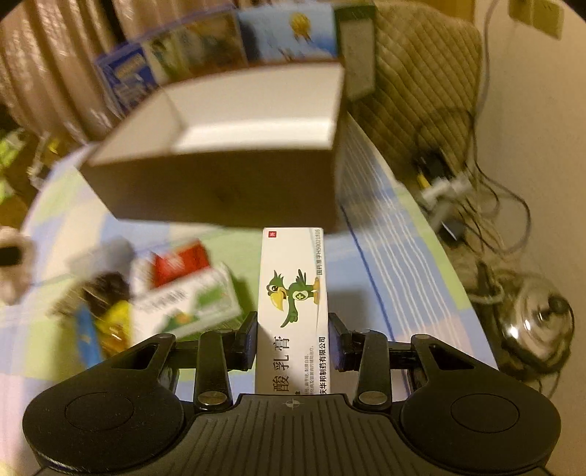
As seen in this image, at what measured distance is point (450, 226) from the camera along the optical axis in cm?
60.7

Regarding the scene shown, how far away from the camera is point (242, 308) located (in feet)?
0.884

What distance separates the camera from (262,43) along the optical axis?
1.426 feet

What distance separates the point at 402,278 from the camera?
0.851 feet

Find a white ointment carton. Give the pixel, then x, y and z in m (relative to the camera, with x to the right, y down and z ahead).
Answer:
[293,311], at (0.001, 0.028, 0.130)

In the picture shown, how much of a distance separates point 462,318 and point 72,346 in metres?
0.450

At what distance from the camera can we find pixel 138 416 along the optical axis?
45 millimetres

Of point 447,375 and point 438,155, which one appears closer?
point 447,375

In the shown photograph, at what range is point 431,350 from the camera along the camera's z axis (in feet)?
0.255

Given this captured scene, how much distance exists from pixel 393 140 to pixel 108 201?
0.700m

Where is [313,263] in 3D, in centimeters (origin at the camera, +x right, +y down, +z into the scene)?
(1.1, 0.5, 14.4)

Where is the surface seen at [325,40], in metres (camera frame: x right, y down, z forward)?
(0.054, -0.342, 0.341)

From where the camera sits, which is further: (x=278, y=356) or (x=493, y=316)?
(x=493, y=316)

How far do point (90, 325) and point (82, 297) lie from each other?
0.034 m

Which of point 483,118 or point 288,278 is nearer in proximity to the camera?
point 288,278

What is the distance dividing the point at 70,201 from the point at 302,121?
0.517 metres

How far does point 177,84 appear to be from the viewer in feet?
1.319

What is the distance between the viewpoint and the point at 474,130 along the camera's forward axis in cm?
65.1
